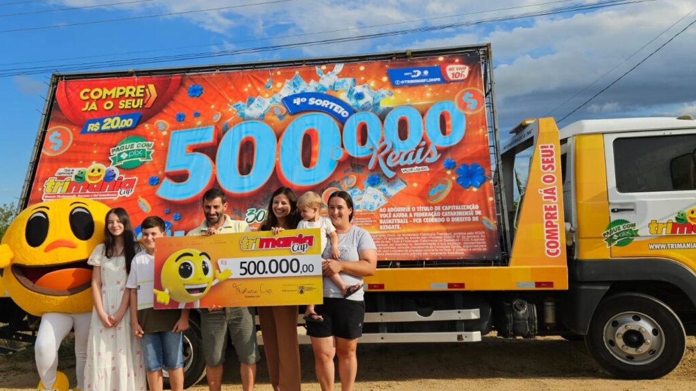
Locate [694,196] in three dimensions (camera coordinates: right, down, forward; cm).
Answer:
(332, 1, 540)

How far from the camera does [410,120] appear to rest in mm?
5859

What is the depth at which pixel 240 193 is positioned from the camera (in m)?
5.90

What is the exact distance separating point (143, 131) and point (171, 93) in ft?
1.79

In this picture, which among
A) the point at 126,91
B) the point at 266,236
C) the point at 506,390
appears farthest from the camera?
the point at 126,91

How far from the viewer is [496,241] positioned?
550 cm

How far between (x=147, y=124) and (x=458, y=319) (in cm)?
401

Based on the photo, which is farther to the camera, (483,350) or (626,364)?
(483,350)

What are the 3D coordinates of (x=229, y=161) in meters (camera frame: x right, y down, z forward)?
(-1.29, -0.37, 5.98)

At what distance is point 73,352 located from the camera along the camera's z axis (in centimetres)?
729

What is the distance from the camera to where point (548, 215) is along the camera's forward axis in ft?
17.9

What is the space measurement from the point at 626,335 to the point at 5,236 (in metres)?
5.78

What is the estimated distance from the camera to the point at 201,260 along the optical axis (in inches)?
169

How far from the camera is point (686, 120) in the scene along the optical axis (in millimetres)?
5686

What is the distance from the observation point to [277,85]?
6173mm

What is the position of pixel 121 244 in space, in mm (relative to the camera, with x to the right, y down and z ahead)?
(-1865, 405, 4496)

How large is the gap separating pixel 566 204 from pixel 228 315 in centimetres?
357

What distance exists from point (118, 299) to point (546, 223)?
397 cm

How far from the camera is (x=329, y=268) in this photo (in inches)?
164

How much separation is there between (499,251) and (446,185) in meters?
0.83

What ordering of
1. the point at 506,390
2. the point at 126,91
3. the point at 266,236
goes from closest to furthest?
the point at 266,236 < the point at 506,390 < the point at 126,91

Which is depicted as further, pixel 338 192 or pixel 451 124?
pixel 451 124

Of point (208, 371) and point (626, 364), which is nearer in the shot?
point (208, 371)
